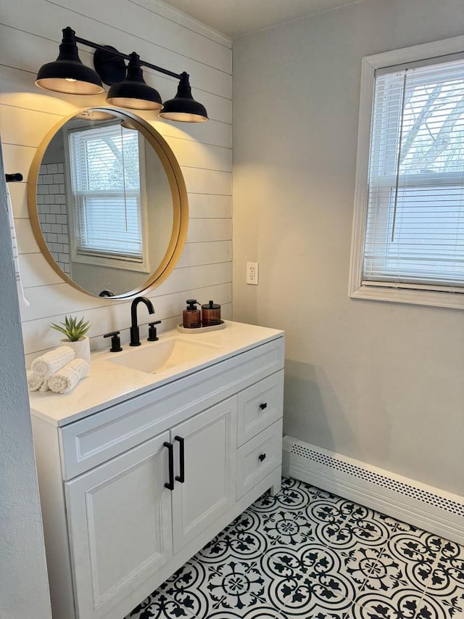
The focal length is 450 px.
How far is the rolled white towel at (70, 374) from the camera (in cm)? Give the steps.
Endpoints: (52, 392), (86, 361)
Real size: about 14.9 cm
Size in pixels = sqrt((86 - 52)^2 + (392 - 361)^2) = 46 px
Depth = focal length * real size / size in pixels = 450 * 14.9 / 46 = 145.8 cm
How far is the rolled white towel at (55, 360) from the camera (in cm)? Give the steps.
Endpoints: (34, 374), (71, 348)
Real size: about 14.7 cm
Size in pixels = sqrt((71 - 34)^2 + (374 - 348)^2) = 45 px
Depth = focal length * real size / size in pixels = 450 * 14.7 / 45 = 147.0 cm
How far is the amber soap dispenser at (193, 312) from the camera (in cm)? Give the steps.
Endpoints: (192, 299), (192, 328)
Real size: about 14.5 cm
Size in pixels = 328 - 299 = 29 px
Depth = focal length * real size / size in pixels = 450 * 14.5 / 29 = 225.0 cm
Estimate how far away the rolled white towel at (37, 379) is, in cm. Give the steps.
Endpoints: (31, 370), (31, 392)
Real size: about 7.0 cm
Size in pixels = 392 - 370 = 22 px
Depth = focal length * real size / size in pixels = 450 * 7.0 / 22 = 143.2 cm
